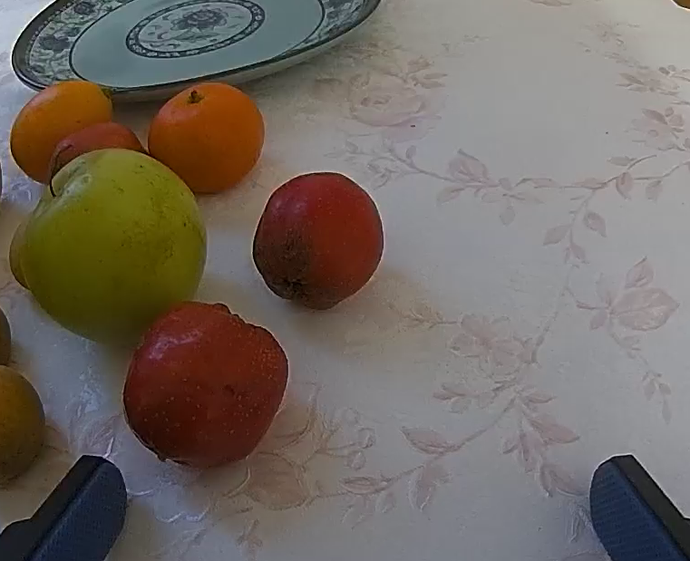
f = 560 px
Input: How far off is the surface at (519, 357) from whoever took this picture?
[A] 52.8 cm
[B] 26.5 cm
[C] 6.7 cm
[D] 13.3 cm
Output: D
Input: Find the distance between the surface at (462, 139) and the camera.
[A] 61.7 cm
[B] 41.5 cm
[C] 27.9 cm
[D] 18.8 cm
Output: D
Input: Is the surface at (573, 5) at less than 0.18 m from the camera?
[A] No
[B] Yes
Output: A
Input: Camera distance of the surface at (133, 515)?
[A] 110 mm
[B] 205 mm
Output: A
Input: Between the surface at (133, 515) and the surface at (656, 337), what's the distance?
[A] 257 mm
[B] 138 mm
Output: B
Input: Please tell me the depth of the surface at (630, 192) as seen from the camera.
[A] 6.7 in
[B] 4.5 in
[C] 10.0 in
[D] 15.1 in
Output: A
